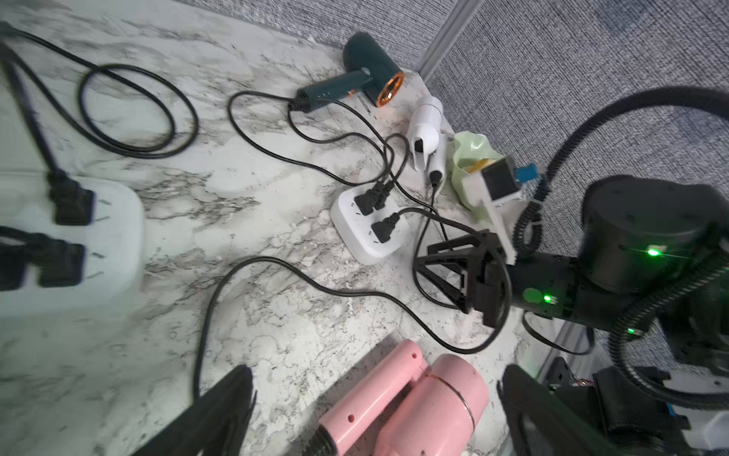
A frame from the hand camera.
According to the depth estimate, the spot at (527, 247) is twenty-three centimetres from the camera.
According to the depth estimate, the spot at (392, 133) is fifty-one centimetres from the camera.
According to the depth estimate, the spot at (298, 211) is thirty-one centimetres from the camera.
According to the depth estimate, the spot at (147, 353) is nineteen centimetres from the camera.
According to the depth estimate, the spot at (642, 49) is forty-seven centimetres from the camera.
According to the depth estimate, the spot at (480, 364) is thirty-seven centimetres from the camera.
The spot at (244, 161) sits thirty centimetres from the camera.
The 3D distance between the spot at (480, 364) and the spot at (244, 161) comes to forty-one centimetres.
